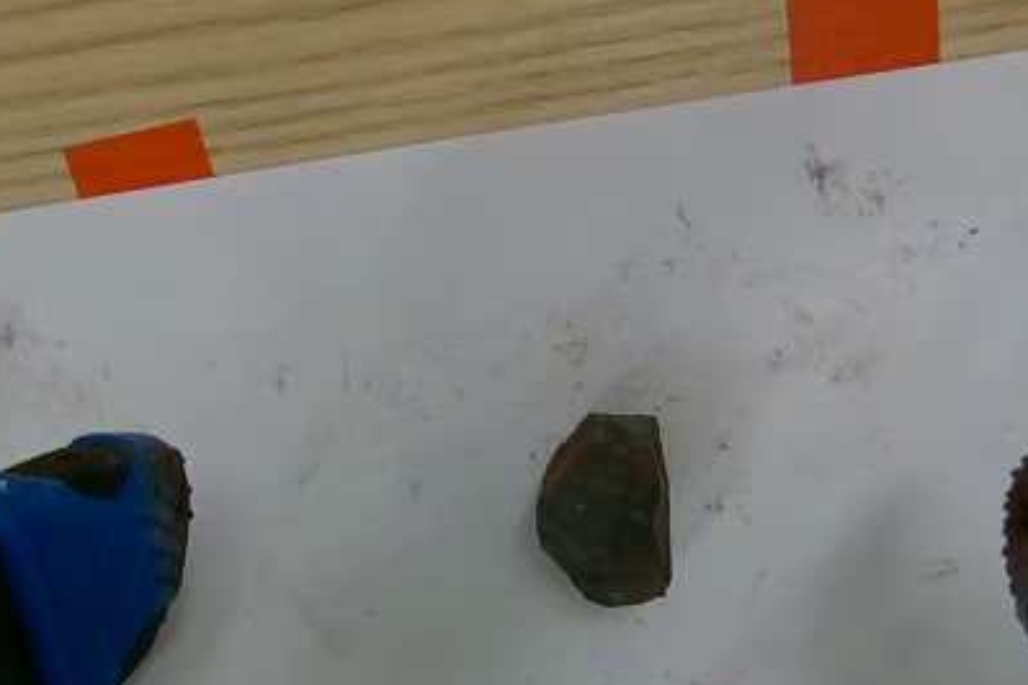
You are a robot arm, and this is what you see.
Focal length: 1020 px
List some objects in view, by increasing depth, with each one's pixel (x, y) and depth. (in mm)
dark brown rock: [604, 498]; 137 mm
orange tape strip: [171, 153]; 143 mm

